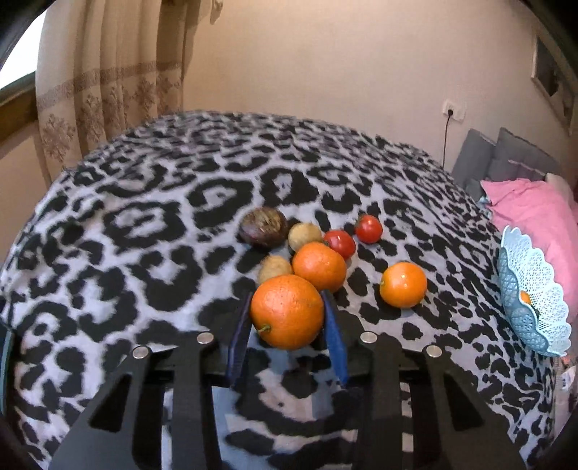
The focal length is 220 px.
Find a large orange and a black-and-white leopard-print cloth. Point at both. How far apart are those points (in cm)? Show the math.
Large orange: at (285, 304), depth ≈ 9.6 cm
Black-and-white leopard-print cloth: at (129, 253), depth ≈ 15.4 cm
Offset in the image plane ≈ 13.4 cm
Depth offset = 15.4 - 9.6 = 5.8 cm
Total distance = sqrt(offset in the image plane^2 + depth offset^2) = sqrt(13.4^2 + 5.8^2) = 14.6 cm
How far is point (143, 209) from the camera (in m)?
0.190
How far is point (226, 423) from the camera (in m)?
0.088
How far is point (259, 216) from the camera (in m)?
0.181
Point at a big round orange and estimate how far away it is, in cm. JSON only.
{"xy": [404, 281], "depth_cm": 14.6}
